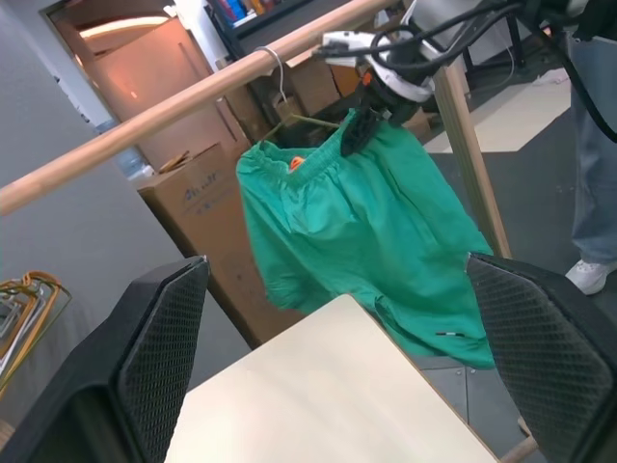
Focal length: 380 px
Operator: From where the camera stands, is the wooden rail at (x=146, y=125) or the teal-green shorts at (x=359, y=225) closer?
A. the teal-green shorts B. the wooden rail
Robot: B
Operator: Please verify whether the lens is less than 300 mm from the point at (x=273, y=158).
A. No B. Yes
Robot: A
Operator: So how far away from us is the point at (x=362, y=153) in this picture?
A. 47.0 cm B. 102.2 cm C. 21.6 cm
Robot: A
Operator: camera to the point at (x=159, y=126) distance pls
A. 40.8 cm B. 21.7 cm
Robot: A
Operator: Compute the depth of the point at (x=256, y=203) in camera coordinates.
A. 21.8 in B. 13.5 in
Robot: A
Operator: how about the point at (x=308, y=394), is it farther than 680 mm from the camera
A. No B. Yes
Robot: A
